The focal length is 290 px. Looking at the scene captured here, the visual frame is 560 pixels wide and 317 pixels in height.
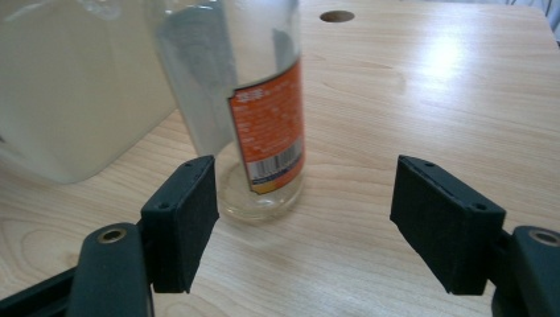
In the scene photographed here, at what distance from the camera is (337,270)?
0.151 m

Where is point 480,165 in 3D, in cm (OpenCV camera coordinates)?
(13.6, 0.5, 19.3)

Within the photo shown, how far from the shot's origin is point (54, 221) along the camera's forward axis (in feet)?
0.629

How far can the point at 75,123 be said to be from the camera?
0.197 metres

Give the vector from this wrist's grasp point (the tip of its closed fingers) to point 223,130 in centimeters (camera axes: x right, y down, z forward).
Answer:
(-3.3, -1.9, 1.2)

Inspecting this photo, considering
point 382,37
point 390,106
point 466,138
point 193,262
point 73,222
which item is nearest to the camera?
point 193,262

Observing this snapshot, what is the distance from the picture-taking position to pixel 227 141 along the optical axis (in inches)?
5.07

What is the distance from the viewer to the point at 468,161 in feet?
0.644

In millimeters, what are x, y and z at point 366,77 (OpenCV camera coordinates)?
(87, -81, 286)

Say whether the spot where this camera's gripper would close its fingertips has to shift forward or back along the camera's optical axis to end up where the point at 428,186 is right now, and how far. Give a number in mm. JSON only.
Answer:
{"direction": "back", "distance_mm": 33}

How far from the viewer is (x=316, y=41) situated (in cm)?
35.8

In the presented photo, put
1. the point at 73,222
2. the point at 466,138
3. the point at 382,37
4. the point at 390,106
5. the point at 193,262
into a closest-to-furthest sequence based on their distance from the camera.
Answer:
the point at 193,262
the point at 73,222
the point at 466,138
the point at 390,106
the point at 382,37

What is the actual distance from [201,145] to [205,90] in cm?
3.3

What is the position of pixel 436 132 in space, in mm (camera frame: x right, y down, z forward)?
(121, -20, 220)

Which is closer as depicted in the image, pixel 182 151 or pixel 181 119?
pixel 182 151

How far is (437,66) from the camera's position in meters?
0.289

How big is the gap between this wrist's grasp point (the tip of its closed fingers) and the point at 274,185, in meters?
0.042

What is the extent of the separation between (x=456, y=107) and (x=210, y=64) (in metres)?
0.219

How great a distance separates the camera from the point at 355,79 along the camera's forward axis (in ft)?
0.935

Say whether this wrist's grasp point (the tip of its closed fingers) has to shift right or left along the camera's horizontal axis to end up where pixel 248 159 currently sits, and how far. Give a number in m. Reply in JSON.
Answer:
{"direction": "left", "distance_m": 0.023}

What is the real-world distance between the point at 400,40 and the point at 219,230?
1.005ft

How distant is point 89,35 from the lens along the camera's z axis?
0.185 metres

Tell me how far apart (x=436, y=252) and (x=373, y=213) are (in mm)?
98

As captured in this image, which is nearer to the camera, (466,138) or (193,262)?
(193,262)

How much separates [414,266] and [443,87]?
184 millimetres

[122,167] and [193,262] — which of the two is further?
[122,167]

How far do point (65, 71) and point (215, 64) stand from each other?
0.136 metres
